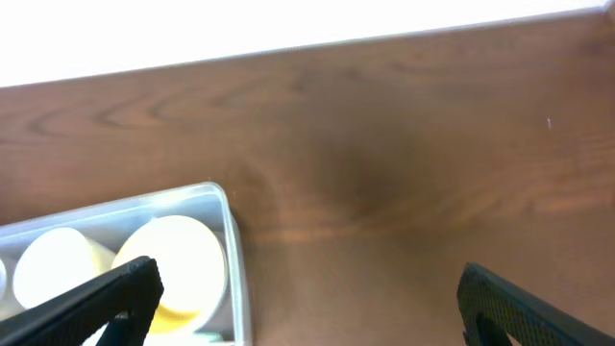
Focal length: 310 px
### Would the hand remain short of the container @ (108,221) following a 0.3 metres forward move along its axis? Reply YES or NO.
NO

### Lateral offset direction of the container @ (108,221) relative to the TCP: left or right?
left

